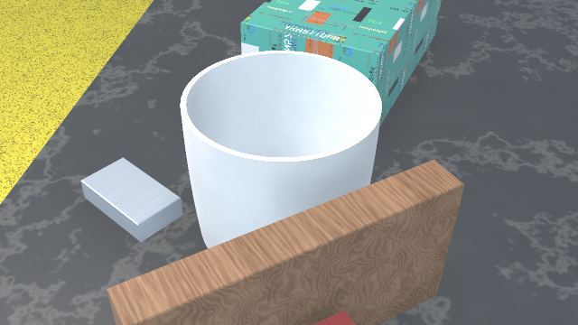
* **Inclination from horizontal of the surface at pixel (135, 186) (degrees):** 0
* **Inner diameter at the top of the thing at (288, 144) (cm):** 13.9
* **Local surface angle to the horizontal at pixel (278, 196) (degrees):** 89
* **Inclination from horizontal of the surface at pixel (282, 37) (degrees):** 89
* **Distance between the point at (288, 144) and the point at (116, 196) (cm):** 15.7
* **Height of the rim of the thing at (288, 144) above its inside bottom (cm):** 12.1
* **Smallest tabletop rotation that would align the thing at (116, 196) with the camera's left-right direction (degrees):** 42
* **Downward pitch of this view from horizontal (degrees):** 39
